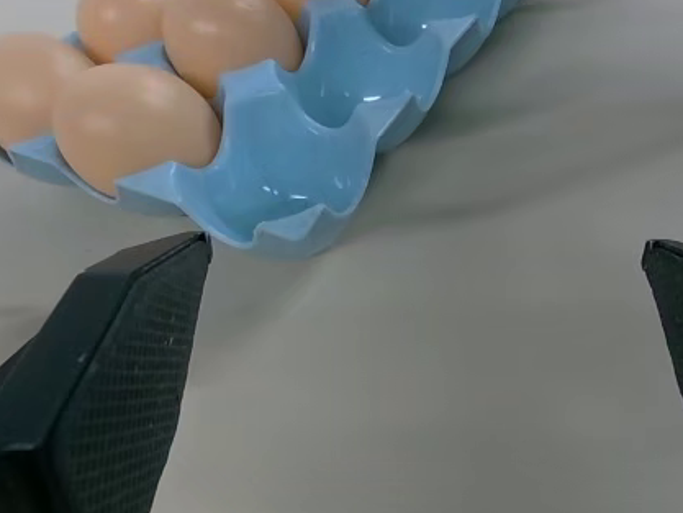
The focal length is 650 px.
Let me know the depth of the spot at x=146, y=279. Answer in metres.
=> 0.078
Say how far the spot at x=348, y=48 is from the spot at x=254, y=45. Answer in metres.
=> 0.031
What's the camera's distance to the spot at x=416, y=102 in metres?
=> 0.194
